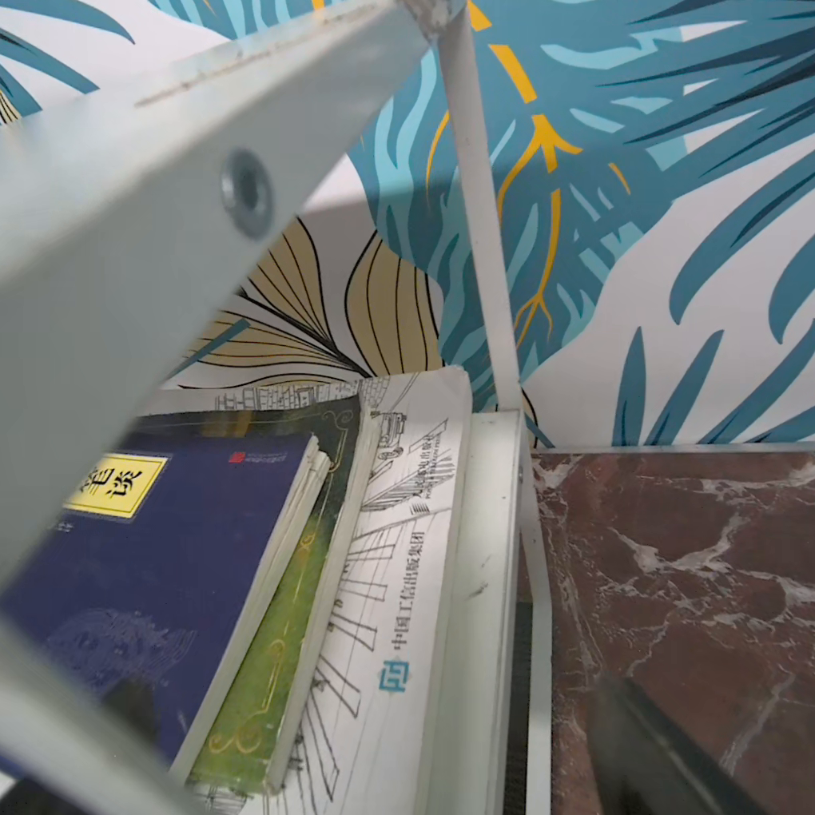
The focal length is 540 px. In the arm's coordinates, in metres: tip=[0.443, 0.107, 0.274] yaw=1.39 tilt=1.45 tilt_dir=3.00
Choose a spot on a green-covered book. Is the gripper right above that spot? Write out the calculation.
Green-covered book: at (246, 750)
Where the gripper would land: (372, 701)
Offset right in the image ≈ -0.054 m
Offset up in the image ≈ 0.025 m (as if seen from straight overhead; perspective puts the point's pixel below the landing spot)
Image right, in the arm's axes = (cos(yaw), sin(yaw)) = (cos(1.39), sin(1.39)) = (0.180, 0.984)
Image up, in the arm's axes = (-sin(yaw), cos(yaw)) = (-0.984, 0.180)
Move = offset right × image right + offset up × image up = -0.054 × (0.180, 0.984) + 0.025 × (-0.984, 0.180) = (-0.034, -0.049) m
Target = tip + move = (0.443, 0.107) + (-0.034, -0.049) = (0.409, 0.058) m
Length of the move = √((-0.034)² + (-0.049)²) = 0.060 m
Lined up (within 0.02 m)? 0.060 ≥ 0.02, so no
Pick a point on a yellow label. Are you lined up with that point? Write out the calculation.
Yellow label: at (113, 490)
Where the gripper would land: (372, 701)
Offset right in the image ≈ -0.135 m
Offset up in the image ≈ 0.129 m
Image right, in the arm's axes = (cos(yaw), sin(yaw)) = (cos(1.39), sin(1.39)) = (0.180, 0.984)
Image up, in the arm's axes = (-sin(yaw), cos(yaw)) = (-0.984, 0.180)
Move = offset right × image right + offset up × image up = -0.135 × (0.180, 0.984) + 0.129 × (-0.984, 0.180) = (-0.151, -0.110) m
Target = tip + move = (0.443, 0.107) + (-0.151, -0.110) = (0.292, -0.003) m
Length of the move = √((-0.151)² + (-0.110)²) = 0.187 m
Lined up (within 0.02 m)? 0.187 ≥ 0.02, so no
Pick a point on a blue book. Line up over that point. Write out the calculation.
Blue book: at (145, 587)
Where the gripper would land: (372, 701)
Offset right in the image ≈ -0.100 m
Offset up in the image ≈ 0.076 m
Image right, in the arm's axes = (cos(yaw), sin(yaw)) = (cos(1.39), sin(1.39)) = (0.180, 0.984)
Image up, in the arm's axes = (-sin(yaw), cos(yaw)) = (-0.984, 0.180)
Move = offset right × image right + offset up × image up = -0.100 × (0.180, 0.984) + 0.076 × (-0.984, 0.180) = (-0.093, -0.085) m
Target = tip + move = (0.443, 0.107) + (-0.093, -0.085) = (0.350, 0.022) m
Length of the move = √((-0.093)² + (-0.085)²) = 0.126 m
Lined up already (within 0.02 m)? 0.126 ≥ 0.02, so no
